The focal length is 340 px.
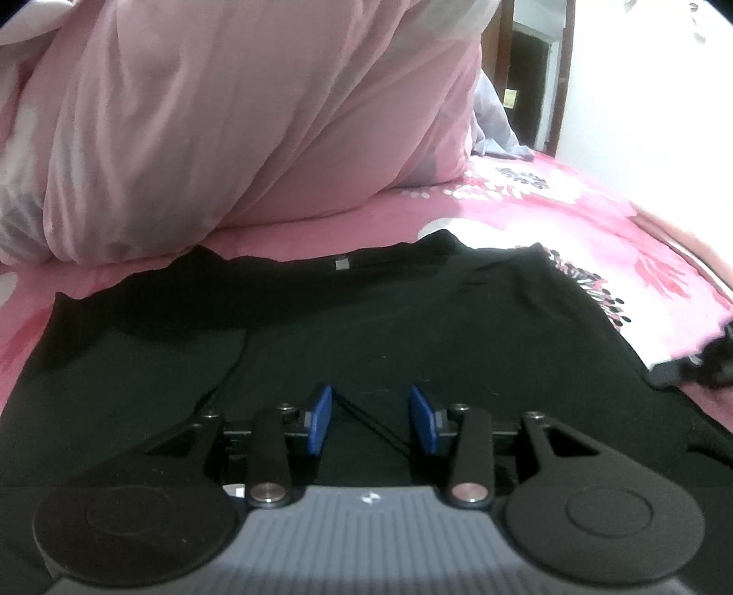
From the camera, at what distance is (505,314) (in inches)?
8.09

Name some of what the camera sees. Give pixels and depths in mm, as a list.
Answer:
- black shirt (366, 320): 195 mm

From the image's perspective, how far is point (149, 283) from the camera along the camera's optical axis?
0.691 feet

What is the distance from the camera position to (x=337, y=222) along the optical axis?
11.96 inches

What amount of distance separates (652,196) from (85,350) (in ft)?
5.823

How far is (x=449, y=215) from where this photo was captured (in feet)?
1.104

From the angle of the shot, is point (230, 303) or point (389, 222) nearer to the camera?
point (230, 303)

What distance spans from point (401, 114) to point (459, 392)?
214mm

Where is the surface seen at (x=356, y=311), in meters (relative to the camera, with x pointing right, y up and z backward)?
(-0.007, 0.000, -0.201)

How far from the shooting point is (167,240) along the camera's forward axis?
0.221 metres

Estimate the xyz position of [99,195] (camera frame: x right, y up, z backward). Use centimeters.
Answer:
(-16.5, 7.1, -15.3)

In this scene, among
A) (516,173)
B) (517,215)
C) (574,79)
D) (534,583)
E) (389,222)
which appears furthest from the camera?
(574,79)

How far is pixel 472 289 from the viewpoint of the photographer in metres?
0.226

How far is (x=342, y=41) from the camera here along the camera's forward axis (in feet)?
0.473

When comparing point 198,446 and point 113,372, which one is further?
point 113,372

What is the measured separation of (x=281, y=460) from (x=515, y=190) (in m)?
0.478

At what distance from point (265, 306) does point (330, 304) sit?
39 mm

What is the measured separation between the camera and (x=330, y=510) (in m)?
0.057
